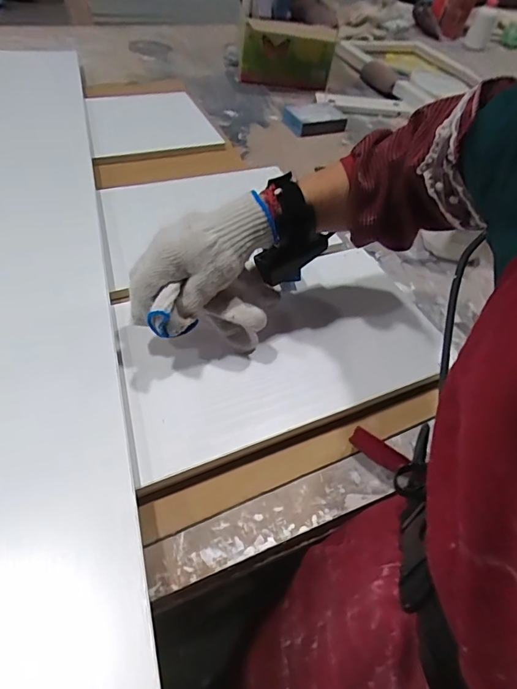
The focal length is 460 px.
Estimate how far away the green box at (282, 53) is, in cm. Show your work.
Edges: (240, 50), (332, 60)
Actual size ≈ 19.2 cm
Apparent size = √((332 − 240)² + (60 − 50)²) = 93 px
Depth = focal length × actual size / apparent size = 460 × 19.2 / 93 = 95.0 cm
